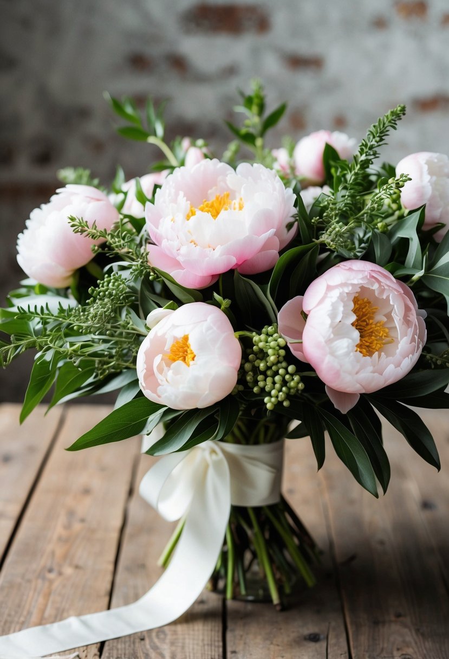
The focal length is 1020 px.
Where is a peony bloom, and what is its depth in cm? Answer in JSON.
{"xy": [355, 330], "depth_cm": 82.3}
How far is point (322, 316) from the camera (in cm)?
82.0
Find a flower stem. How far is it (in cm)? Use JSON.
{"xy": [265, 559], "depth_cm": 102.5}
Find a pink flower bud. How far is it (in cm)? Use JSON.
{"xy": [58, 234], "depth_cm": 91.9}
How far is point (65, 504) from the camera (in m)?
1.200
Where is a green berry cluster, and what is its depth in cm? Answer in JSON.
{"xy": [269, 368], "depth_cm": 87.3}
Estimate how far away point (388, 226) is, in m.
0.911
